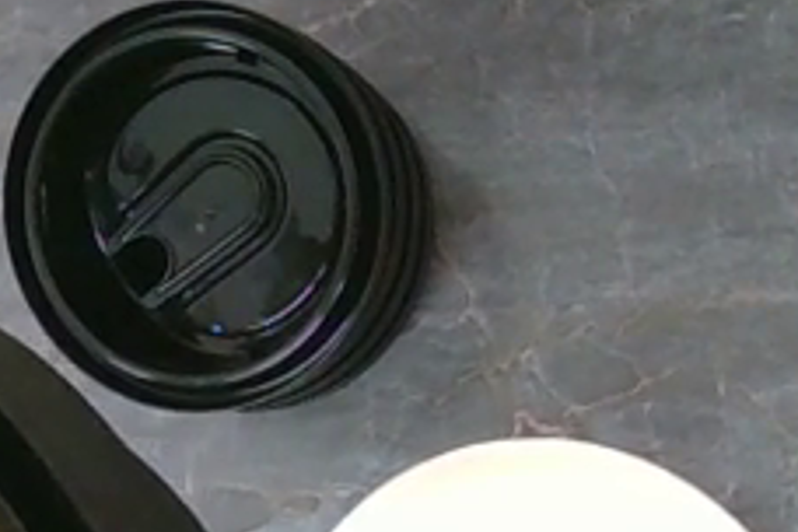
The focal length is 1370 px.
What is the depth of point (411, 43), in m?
0.35
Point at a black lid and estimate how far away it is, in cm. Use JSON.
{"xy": [215, 197], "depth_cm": 31.4}
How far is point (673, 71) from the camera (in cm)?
32.0
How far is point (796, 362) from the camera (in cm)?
29.9
